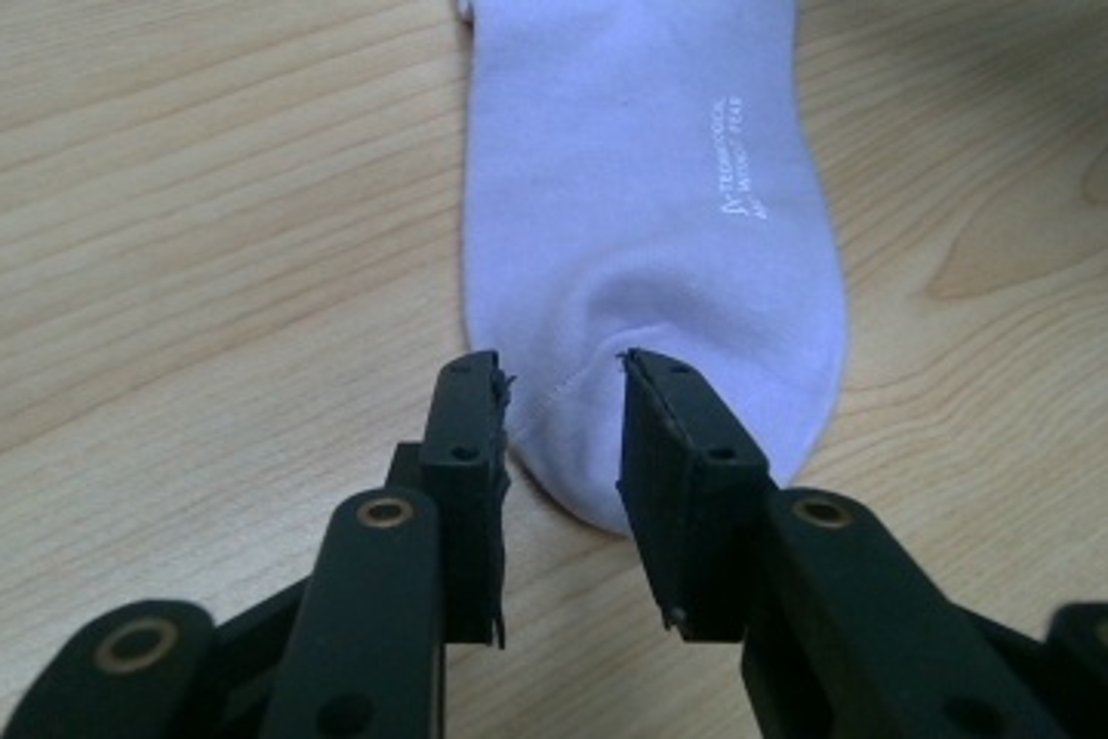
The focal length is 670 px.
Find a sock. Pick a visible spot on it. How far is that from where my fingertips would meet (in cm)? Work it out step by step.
Where the fingertips would meet: at (549, 414), depth ≈ 11.4 cm
Sock: at (647, 235), depth ≈ 12.7 cm
Ahead = object depth − fingertip depth = 12.7 − 11.4 = 1.3 cm
Right of the fingertips ≈ 2.0 cm
Down from the fingertips ≈ -3.3 cm
Straight-line distance = √(ahead² + right² + down²) = √(1.3² + 2.0² + (-3.3)²) = 4.1 cm
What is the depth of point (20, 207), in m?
0.141
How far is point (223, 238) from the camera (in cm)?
14.2
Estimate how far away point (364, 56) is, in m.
0.166
